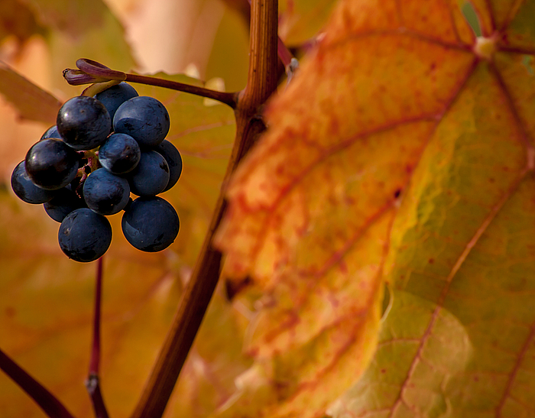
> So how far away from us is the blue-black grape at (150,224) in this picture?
18.6 cm.
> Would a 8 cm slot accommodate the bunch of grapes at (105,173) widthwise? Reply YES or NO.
YES.
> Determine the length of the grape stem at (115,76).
4.4 cm.
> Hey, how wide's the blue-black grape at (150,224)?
1.4 cm.
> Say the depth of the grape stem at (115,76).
18.3 cm.
